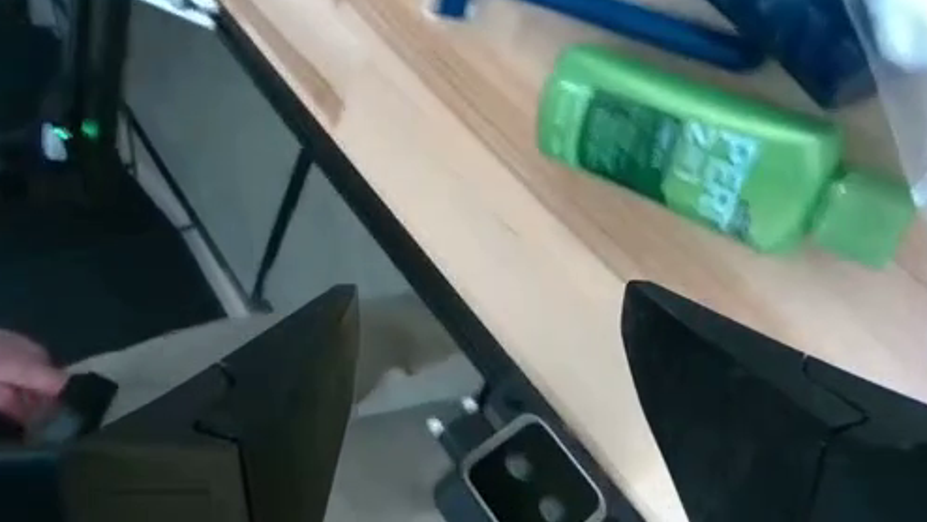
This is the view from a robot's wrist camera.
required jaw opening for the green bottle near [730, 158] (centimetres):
3.4
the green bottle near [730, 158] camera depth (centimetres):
15.3
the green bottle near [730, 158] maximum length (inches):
3.8
